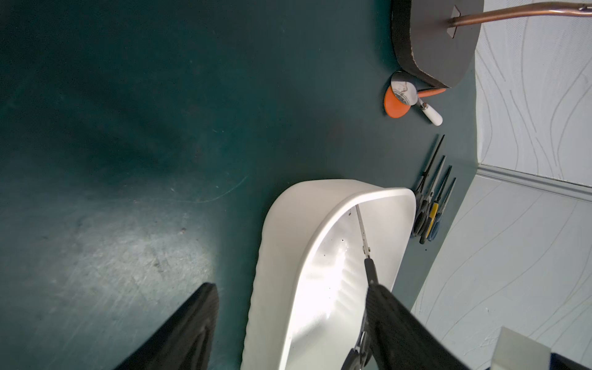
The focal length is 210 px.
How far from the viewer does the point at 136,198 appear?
113 mm

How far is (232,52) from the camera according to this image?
122mm

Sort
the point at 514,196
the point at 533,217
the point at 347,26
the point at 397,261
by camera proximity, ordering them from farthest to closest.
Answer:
1. the point at 514,196
2. the point at 533,217
3. the point at 397,261
4. the point at 347,26

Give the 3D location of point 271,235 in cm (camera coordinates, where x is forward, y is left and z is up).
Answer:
(15.2, 1.6, -3.8)

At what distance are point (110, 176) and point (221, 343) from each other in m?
0.163

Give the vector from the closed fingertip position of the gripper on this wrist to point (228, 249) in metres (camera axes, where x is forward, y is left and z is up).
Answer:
(0.065, 0.050, 0.000)

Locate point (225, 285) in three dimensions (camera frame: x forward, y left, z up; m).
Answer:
(0.169, 0.055, -0.081)

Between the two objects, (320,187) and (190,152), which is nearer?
(190,152)

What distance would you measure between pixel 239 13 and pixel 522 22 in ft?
1.469

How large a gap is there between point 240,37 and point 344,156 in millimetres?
138

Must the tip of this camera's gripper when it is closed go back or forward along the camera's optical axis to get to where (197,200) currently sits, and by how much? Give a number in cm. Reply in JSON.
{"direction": "forward", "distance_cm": 3.9}

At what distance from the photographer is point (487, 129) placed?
1.728 feet

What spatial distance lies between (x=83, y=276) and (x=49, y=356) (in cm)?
4.4

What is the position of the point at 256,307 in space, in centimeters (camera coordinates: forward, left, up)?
(17.3, 3.1, -10.0)

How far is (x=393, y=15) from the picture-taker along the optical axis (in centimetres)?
19.4

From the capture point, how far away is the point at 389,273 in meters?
0.219

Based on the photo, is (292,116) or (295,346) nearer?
(292,116)

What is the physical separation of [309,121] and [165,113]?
10.4cm

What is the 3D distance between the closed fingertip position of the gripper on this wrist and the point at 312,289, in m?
0.170

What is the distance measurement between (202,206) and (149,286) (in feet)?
0.187

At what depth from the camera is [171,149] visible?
0.117 metres

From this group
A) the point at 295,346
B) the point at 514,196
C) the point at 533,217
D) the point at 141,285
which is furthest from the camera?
the point at 514,196

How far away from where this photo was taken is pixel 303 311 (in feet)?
0.817

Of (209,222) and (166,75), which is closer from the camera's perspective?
(166,75)

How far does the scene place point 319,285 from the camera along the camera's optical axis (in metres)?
0.254

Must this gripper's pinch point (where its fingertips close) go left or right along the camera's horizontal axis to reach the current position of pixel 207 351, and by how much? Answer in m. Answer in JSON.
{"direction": "left", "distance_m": 0.034}

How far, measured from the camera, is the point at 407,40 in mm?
197
